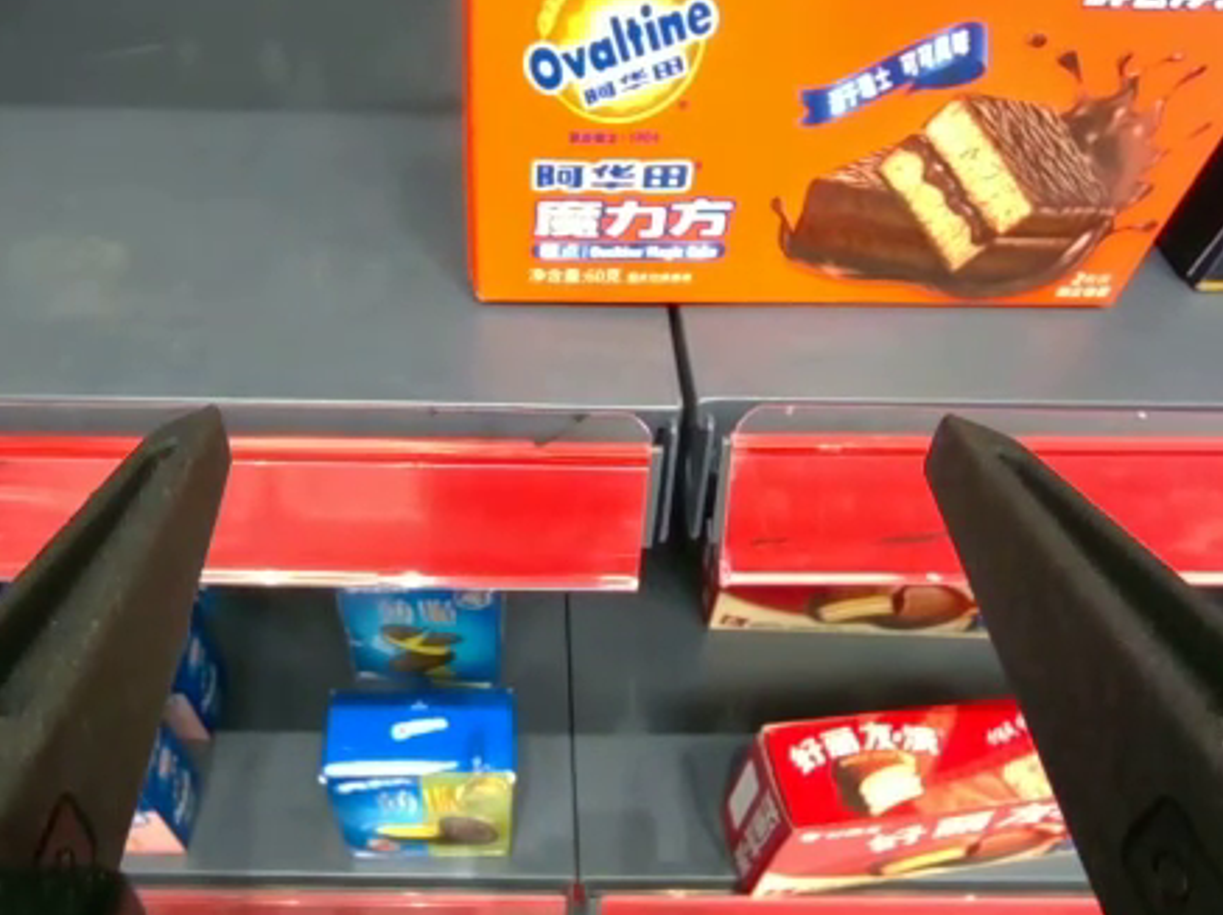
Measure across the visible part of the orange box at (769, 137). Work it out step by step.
Real size ≈ 17.9 cm
Endpoints: (465, 137), (1221, 137)
Size in the image = 1221 − 465 = 756 px
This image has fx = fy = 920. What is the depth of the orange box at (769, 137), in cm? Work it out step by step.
Distance = focal length × real size / size in the image = 920 × 17.9 / 756 = 21.8 cm
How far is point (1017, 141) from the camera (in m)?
0.217
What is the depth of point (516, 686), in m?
0.630
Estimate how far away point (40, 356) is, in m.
0.240
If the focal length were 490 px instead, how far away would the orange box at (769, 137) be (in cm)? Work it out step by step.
Distance = focal length × real size / size in the image = 490 × 17.9 / 756 = 11.6 cm
